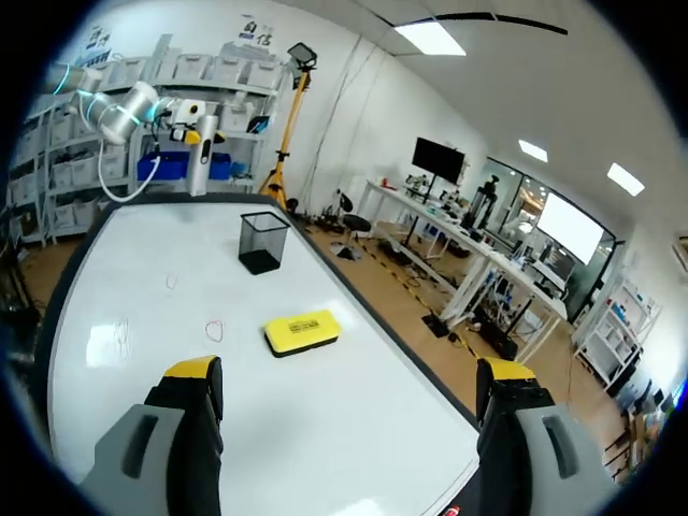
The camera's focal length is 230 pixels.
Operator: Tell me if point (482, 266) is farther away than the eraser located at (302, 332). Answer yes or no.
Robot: Yes
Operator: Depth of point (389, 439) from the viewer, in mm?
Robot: 215mm
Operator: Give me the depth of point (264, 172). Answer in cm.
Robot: 224.6cm
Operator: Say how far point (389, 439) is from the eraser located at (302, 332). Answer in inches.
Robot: 7.4in
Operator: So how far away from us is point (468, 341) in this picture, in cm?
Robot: 170.7cm
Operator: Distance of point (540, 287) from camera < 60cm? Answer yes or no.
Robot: No
